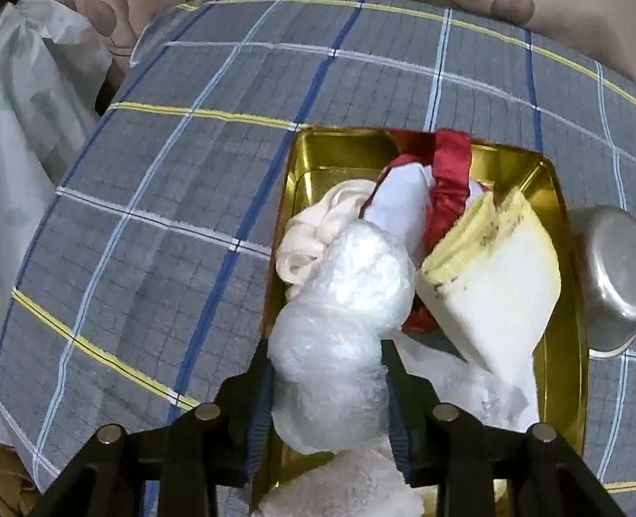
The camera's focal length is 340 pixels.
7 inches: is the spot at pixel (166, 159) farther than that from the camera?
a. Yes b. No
a
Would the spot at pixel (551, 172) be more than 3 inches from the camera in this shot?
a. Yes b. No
a
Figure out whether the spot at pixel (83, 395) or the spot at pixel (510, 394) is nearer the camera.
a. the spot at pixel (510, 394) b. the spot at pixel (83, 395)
a
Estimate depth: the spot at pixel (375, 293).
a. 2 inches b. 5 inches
b
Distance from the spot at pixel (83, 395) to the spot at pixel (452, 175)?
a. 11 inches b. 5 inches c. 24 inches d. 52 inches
a
